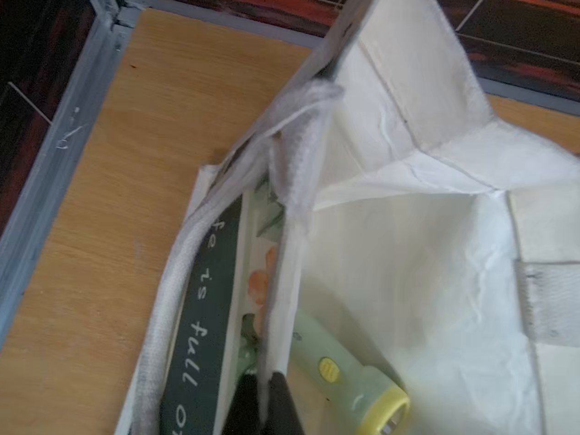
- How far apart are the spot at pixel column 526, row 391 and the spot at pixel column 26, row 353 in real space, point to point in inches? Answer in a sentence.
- Taking depth into account, the spot at pixel column 526, row 391 and the spot at pixel column 26, row 353 are 15.6 in apart.
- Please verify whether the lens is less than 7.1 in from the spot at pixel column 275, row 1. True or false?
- false
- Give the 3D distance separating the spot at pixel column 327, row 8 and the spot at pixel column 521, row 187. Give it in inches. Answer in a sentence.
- The real-world distance between the spot at pixel column 327, row 8 and the spot at pixel column 521, row 187 is approximately 12.7 in.
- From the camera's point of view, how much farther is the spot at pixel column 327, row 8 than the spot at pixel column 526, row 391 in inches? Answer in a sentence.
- Relative to the spot at pixel column 526, row 391, the spot at pixel column 327, row 8 is further back by 8.3 in.
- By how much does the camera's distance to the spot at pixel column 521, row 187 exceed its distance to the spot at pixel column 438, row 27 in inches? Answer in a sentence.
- Along the optical axis, the spot at pixel column 521, row 187 is offset behind the spot at pixel column 438, row 27 by 2.6 in.
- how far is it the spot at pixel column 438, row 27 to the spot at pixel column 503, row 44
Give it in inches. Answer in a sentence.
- The actual distance between the spot at pixel column 438, row 27 and the spot at pixel column 503, row 44 is close to 15.1 in.
